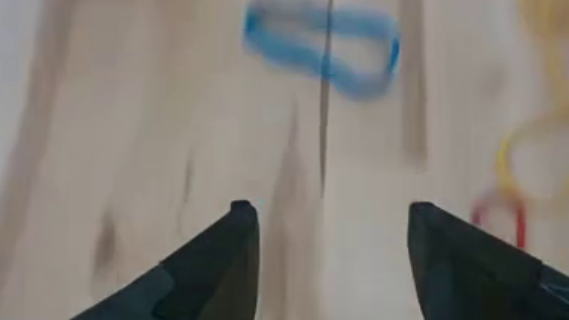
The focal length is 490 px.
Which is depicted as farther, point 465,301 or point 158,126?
point 158,126

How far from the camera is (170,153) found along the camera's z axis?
20.7 centimetres

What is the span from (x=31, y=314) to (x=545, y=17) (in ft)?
0.851

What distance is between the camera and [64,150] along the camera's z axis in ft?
0.678

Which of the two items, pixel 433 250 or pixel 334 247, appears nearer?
pixel 433 250

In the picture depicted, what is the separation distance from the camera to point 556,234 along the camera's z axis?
19.9 cm

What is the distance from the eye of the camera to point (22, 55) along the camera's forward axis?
0.725ft

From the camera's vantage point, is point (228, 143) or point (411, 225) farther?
point (228, 143)

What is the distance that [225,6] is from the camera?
231 mm

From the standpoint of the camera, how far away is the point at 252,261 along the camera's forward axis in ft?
0.308

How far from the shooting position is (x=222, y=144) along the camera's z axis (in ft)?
0.685

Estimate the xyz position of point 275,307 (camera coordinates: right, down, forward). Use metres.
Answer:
(-0.003, 0.055, 0.188)

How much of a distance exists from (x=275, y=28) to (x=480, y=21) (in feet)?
0.323

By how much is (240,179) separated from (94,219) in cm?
6.0

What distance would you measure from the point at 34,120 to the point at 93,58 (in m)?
0.037

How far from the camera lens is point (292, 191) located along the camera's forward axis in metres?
0.203

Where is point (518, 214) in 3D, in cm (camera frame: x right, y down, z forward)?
(9.6, 2.2, 20.1)
